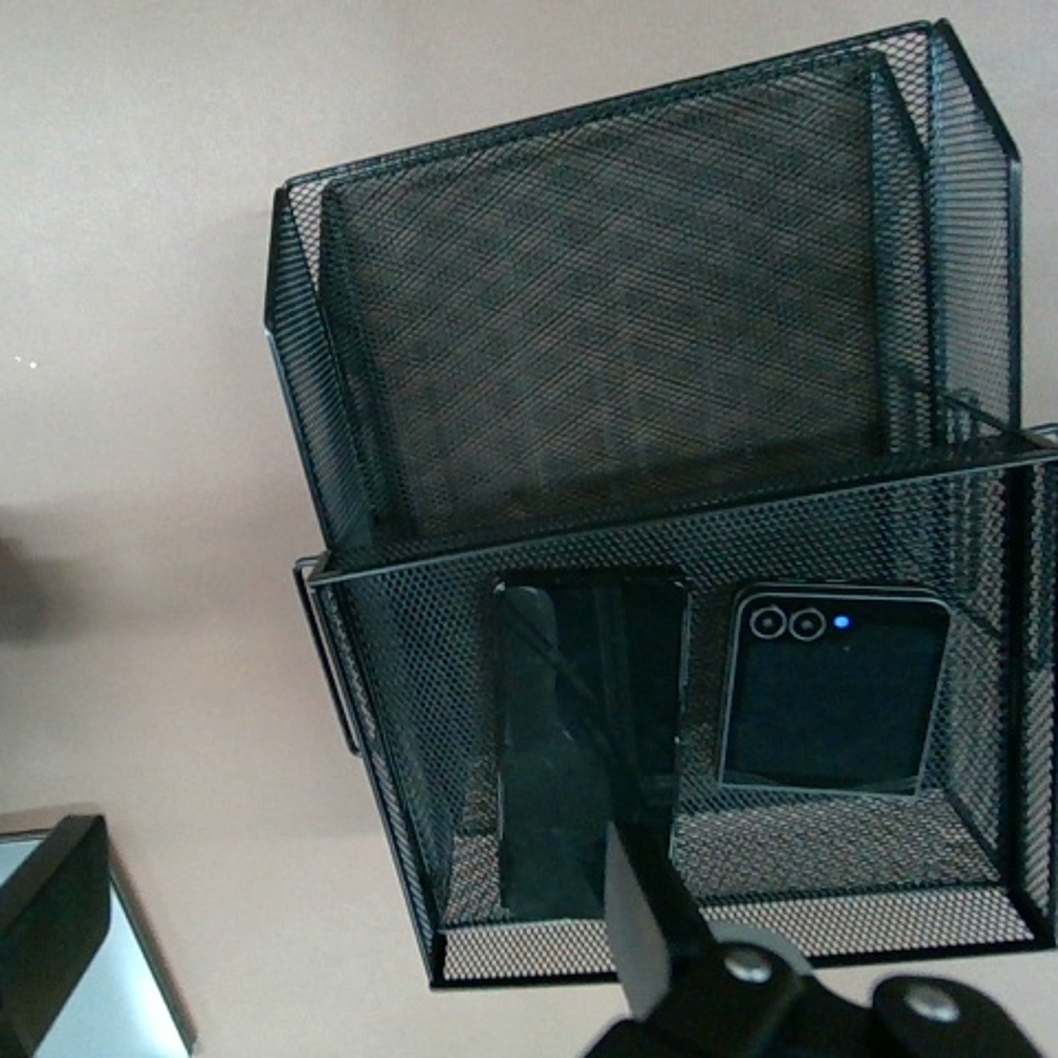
Q1. Is the left half of the image free of the small black flip phone at 832,688?
A1. Yes

Q2. If the image were rotated 90 degrees clockwise, would the longer black slab phone at 580,739 be above or below the small black flip phone at 832,688?
A2. Above

